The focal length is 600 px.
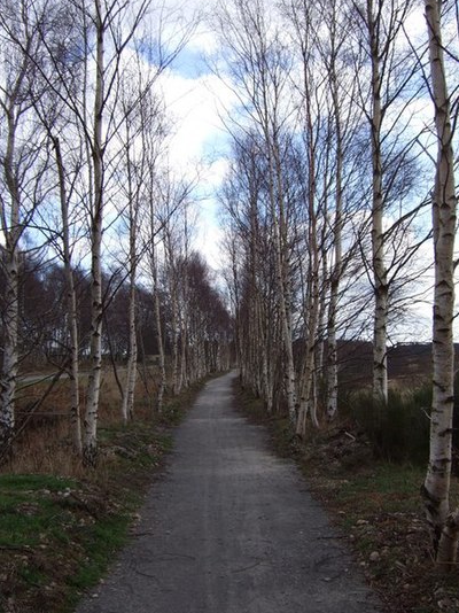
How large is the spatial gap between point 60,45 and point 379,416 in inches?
295

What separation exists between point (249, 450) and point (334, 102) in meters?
7.41

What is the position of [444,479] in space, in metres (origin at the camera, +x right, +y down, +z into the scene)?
(1.64, 1.32, 4.59)

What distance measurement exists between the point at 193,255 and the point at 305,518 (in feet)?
96.3

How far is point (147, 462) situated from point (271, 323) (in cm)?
1195

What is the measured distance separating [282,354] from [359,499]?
580 inches

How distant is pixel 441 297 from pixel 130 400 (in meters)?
14.3

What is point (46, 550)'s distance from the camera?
5009mm

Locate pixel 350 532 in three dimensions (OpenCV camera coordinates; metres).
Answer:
(1.24, 2.30, 6.16)

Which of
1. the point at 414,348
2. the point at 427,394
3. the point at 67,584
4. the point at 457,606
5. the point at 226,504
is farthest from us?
the point at 414,348

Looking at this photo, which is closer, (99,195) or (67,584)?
(67,584)

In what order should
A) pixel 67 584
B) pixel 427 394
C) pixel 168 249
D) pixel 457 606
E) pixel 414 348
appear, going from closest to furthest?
pixel 457 606
pixel 67 584
pixel 427 394
pixel 414 348
pixel 168 249

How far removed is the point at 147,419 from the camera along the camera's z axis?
18.4m

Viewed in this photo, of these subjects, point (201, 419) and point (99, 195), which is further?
point (201, 419)

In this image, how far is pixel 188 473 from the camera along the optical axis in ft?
33.4

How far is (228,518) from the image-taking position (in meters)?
7.01

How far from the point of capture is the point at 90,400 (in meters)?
8.88

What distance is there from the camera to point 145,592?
468 centimetres

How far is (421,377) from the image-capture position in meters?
12.4

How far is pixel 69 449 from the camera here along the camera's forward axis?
9.91 metres

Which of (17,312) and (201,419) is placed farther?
(201,419)

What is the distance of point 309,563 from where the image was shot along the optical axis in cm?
534

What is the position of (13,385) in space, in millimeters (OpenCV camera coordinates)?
(-4394, 1596, 12312)
